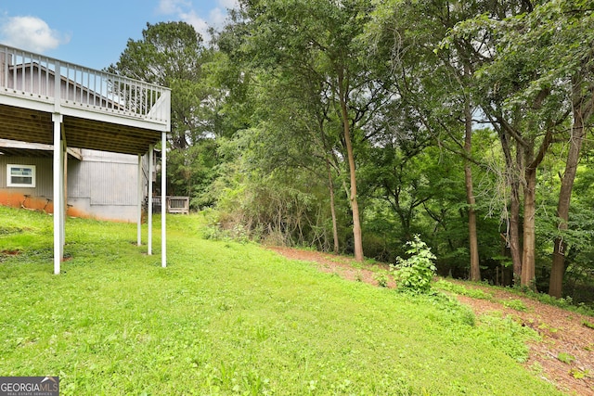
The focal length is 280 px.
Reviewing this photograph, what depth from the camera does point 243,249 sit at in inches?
403

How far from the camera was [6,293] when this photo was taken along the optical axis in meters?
3.97

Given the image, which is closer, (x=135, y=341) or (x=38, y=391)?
(x=38, y=391)

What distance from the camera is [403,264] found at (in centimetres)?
606

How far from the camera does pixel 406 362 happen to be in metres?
3.04

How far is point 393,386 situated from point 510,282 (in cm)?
1133

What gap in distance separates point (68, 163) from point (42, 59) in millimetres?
9851

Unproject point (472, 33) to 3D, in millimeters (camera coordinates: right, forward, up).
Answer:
(3444, 5520, 3217)

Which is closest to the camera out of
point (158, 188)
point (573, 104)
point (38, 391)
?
point (38, 391)

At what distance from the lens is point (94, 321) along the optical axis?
3301 millimetres

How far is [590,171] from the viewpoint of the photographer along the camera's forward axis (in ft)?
30.4

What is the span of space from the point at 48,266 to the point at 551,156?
40.6 feet

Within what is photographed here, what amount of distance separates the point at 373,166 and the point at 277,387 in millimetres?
10155

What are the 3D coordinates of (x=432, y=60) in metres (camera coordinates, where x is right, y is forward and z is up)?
(3.83, 7.93, 3.87)

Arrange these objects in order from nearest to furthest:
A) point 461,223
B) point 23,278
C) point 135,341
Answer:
point 135,341 < point 23,278 < point 461,223

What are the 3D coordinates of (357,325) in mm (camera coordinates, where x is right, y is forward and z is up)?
(839, 3889, -1754)

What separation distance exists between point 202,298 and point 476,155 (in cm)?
999

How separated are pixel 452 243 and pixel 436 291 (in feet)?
25.4

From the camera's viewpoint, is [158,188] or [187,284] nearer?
[187,284]

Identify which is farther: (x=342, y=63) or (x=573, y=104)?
(x=342, y=63)

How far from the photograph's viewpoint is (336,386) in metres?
2.49

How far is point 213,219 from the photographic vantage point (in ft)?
46.9

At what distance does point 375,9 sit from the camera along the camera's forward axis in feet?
21.8
